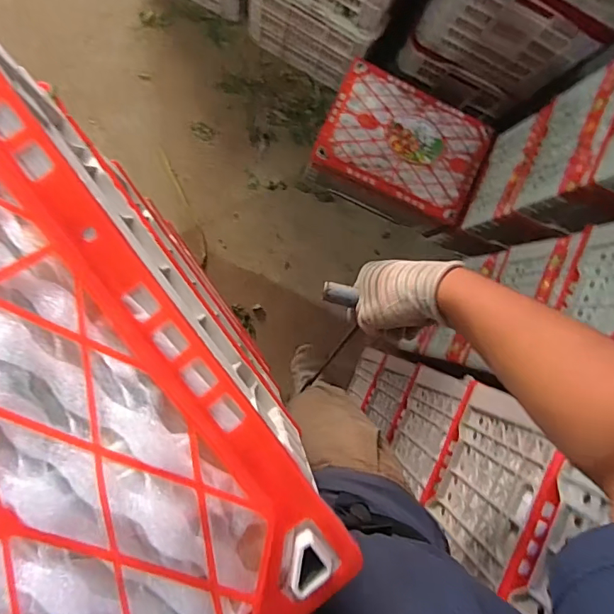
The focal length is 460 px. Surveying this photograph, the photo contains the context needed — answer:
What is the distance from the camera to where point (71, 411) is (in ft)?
0.622

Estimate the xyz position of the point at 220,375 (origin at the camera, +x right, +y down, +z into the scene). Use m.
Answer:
(-0.041, 0.032, 0.217)

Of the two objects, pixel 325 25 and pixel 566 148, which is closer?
pixel 566 148

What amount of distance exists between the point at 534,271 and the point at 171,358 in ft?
2.856

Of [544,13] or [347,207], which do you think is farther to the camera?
[347,207]

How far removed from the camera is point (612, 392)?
0.930 feet

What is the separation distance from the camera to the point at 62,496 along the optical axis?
0.186 m

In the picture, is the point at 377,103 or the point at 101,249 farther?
the point at 377,103

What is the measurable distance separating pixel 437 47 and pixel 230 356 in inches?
42.11

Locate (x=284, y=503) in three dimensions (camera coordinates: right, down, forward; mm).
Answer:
(-11, 95, 222)

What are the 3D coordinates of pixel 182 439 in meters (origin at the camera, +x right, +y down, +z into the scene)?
(-0.055, 0.059, 0.204)

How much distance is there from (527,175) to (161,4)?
118.4 cm

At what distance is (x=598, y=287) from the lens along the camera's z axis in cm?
71.3

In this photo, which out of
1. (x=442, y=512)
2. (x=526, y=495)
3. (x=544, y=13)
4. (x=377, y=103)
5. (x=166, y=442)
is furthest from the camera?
(x=377, y=103)

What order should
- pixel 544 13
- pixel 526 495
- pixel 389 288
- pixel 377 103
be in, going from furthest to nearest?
pixel 377 103 > pixel 544 13 > pixel 526 495 > pixel 389 288

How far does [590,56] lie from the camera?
3.346 feet

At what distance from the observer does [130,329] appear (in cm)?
20.9

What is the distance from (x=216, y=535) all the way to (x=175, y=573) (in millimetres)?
23

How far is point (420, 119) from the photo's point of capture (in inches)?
46.97

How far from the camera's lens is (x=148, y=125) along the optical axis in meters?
1.358

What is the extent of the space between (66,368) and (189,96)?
4.542 feet

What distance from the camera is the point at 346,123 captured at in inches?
47.59

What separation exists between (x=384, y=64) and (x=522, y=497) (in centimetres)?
126.9
